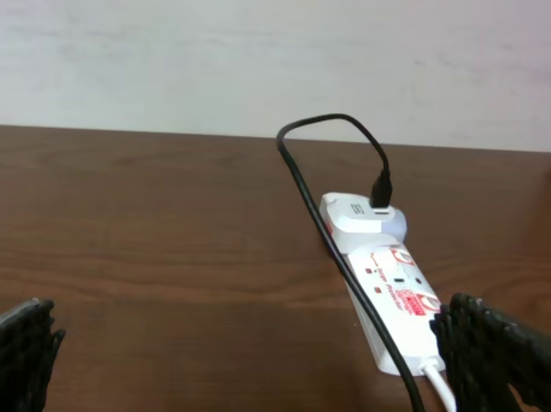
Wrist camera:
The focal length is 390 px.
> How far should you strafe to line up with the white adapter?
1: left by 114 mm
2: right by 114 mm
2: right by 114 mm
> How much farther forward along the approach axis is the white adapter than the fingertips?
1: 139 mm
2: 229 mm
2: 229 mm
